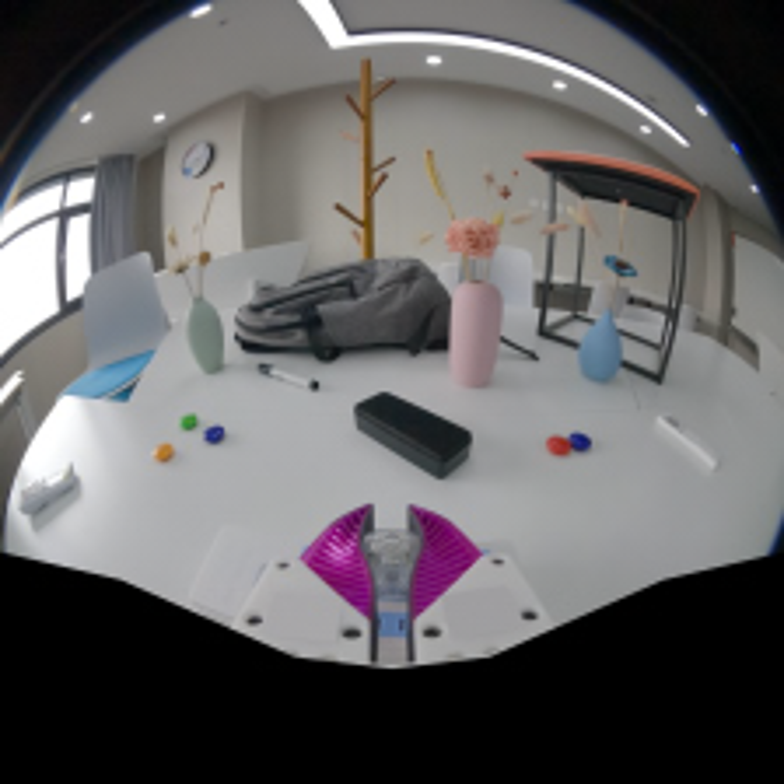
What's the pink bottle's width in meters?
0.067 metres.

